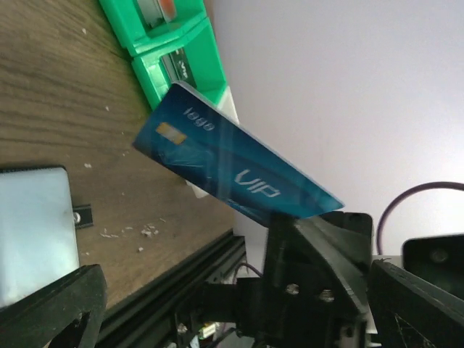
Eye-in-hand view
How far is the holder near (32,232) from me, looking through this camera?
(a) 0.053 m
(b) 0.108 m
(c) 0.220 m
c
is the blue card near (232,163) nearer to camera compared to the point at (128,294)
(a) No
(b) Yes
b
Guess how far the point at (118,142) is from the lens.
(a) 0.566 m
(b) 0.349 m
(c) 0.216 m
b
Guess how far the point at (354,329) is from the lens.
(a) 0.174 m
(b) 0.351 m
a
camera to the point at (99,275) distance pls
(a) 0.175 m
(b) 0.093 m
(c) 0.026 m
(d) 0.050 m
b
